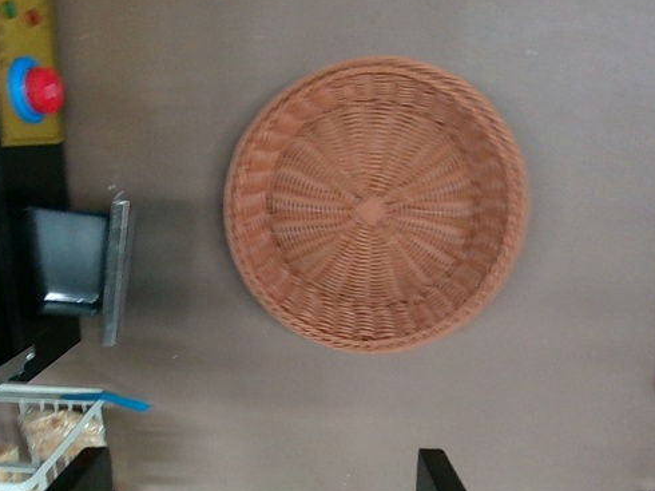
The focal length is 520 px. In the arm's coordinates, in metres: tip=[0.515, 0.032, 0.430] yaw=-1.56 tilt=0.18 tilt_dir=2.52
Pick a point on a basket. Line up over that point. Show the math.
Basket: at (376, 200)
Spot straight below the gripper: (333, 222)
Error right in the image: about 0.045 m
Error up in the image: about 0.025 m
Image right, in the arm's axes = (cos(yaw), sin(yaw)) = (cos(-1.56), sin(-1.56)) = (0.011, -1.000)
Image up, in the arm's axes = (-sin(yaw), cos(yaw)) = (1.000, 0.011)
Move = error right * image right + error up * image up = 0.045 * (0.011, -1.000) + 0.025 * (1.000, 0.011) = (0.025, -0.045) m
Goal = tip + move = (0.515, 0.032) + (0.025, -0.045) = (0.540, -0.013) m
Length of the move = sqrt(0.025^2 + (-0.045)^2) = 0.051 m
Lined up already (within 0.02 m)? 0.051 >= 0.02, so no
